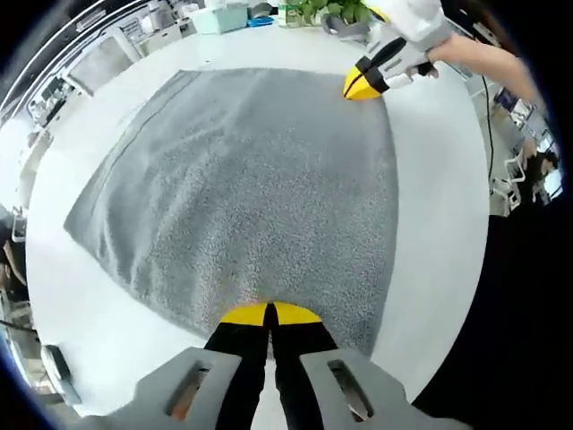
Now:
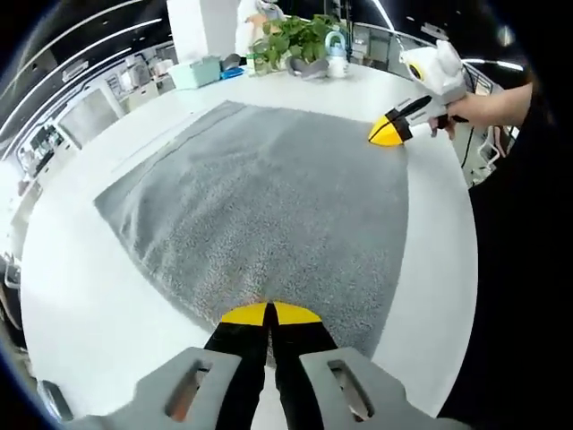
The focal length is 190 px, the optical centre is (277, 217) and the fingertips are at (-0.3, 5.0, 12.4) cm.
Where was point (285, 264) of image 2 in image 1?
[277, 261]
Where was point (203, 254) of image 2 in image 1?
[190, 265]
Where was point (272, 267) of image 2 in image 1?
[265, 267]
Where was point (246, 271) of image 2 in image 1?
[239, 275]
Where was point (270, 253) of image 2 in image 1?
[260, 251]
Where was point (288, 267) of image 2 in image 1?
[281, 263]
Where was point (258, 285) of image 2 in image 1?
[254, 288]
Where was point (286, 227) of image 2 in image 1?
[271, 217]
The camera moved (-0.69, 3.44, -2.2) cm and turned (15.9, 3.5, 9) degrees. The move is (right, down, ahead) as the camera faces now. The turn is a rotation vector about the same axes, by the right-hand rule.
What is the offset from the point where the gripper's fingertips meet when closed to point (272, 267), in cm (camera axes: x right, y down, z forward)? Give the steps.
Same point in image 1: (265, 267)
Lens distortion: small
Without the rotation = (265, 267) rotated by (-15.9, -3.5, -9) degrees = (265, 332)
Disparity in y = 332 − 267 = 65 px
Pixels from centre = 332 − 217 = 115 px
Depth = (focal length × move down − pixels from centre × move ahead) ÷ disparity = (190 × 3.44 − 115 × (-2.2)) ÷ 65 = (653.6 − (-253)) ÷ 65 = 906.6 ÷ 65 = 13.9 cm
Right of the camera = (x − centre x) × depth ÷ focal length = (272 − 277) × 13.9 ÷ 190 = -0.4 cm
Down from the camera = (y − centre y) × depth ÷ focal length = (267 − 217) × 13.9 ÷ 190 = 3.7 cm
Offset = (right, down, depth) − fingertips = (-0.4, 3.7, 13.9) − (-0.3, 5.0, 12.4) = (-0.1, -1.3, 1.5) cm
Between the fingers? no
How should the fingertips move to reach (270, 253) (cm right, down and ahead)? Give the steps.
Same point in image 1: (260, 251)
Lens distortion: small
Without the rotation = (260, 251) rotated by (-15.9, -3.5, -9) degrees = (257, 314)
Disparity in y = 314 − 253 = 61 px
Pixels from centre = 314 − 217 = 97 px
Depth = (focal length × move down − pixels from centre × move ahead) ÷ disparity = (190 × 3.44 − 97 × (-2.2)) ÷ 61 = (653.6 − (-213.4)) ÷ 61 = 867 ÷ 61 = 14.2 cm
Right of the camera = (x − centre x) × depth ÷ focal length = (270 − 277) × 14.2 ÷ 190 = -0.5 cm
Down from the camera = (y − centre y) × depth ÷ focal length = (253 − 217) × 14.2 ÷ 190 = 2.7 cm
Offset = (right, down, depth) − fingertips = (-0.5, 2.7, 14.2) − (-0.3, 5.0, 12.4) = (-0.2, -2.3, 1.8) cm
Between the fingers? no
